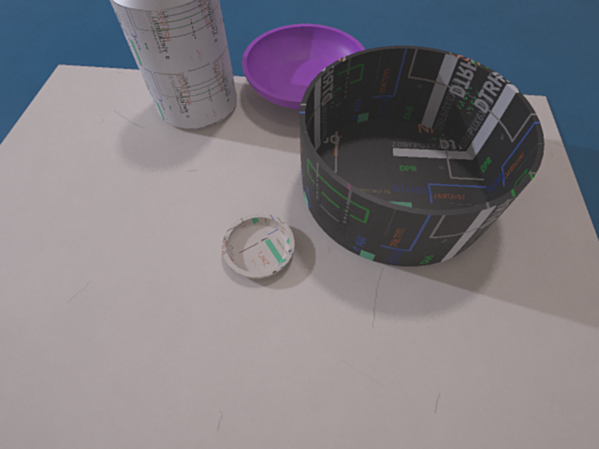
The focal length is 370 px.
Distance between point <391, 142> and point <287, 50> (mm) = 147
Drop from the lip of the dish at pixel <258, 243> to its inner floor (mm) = 6
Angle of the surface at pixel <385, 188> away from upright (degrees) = 90
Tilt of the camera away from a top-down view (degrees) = 32
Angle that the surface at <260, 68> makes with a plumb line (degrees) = 52
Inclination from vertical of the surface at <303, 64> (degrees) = 89
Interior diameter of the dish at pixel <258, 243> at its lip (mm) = 44
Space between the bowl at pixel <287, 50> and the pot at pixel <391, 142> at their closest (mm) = 5
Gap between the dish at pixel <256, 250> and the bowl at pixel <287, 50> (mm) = 101
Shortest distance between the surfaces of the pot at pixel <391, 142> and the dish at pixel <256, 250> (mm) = 22
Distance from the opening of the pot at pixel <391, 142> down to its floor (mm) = 67
